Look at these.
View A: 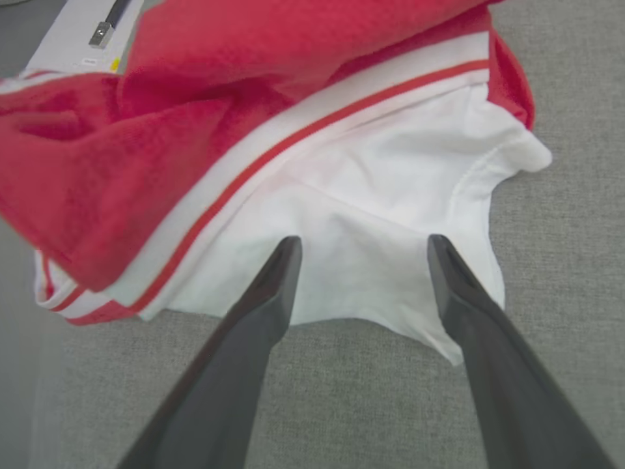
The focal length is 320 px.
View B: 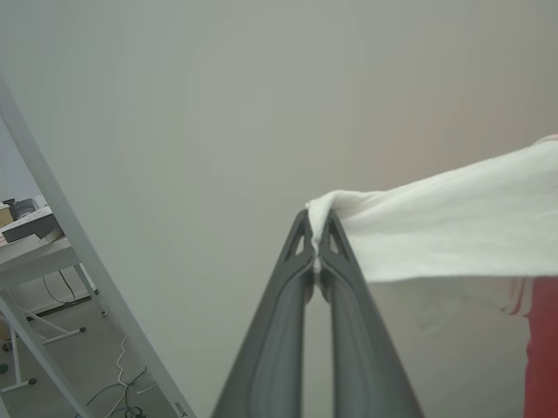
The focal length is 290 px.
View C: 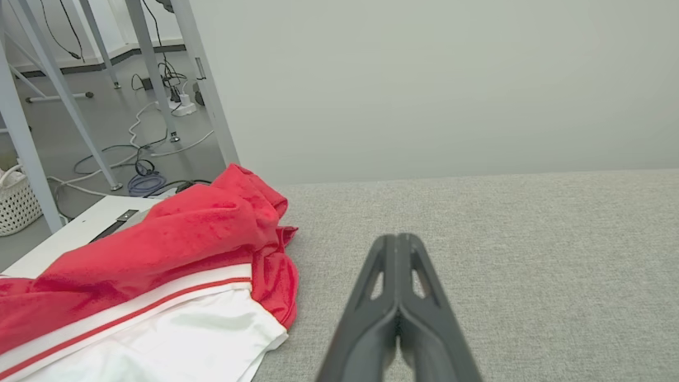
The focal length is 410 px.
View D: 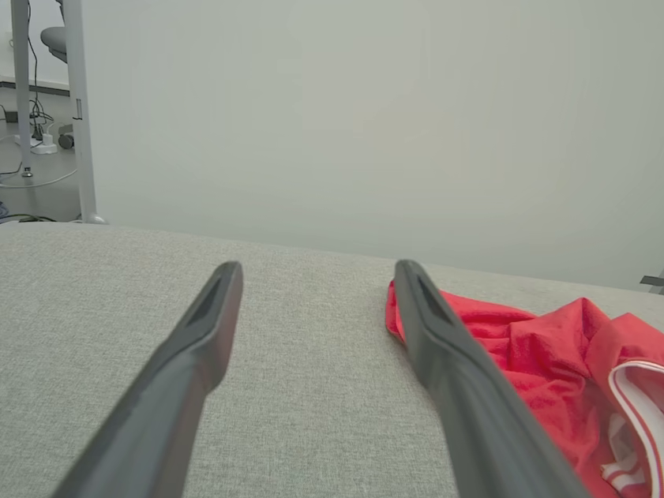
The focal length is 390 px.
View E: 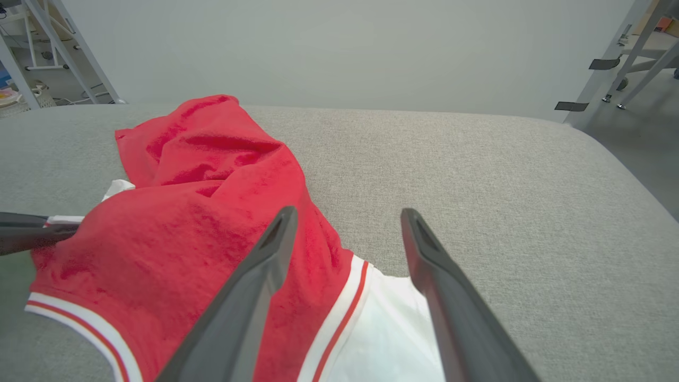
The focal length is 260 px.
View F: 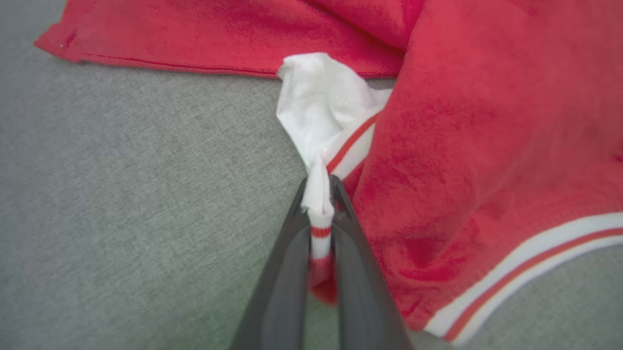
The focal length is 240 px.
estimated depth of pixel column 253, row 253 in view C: 0.294 m
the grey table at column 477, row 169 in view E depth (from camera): 0.291 m
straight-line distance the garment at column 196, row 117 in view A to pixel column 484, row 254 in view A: 0.118 m
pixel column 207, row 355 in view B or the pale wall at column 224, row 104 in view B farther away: Pixel column 207, row 355 in view B
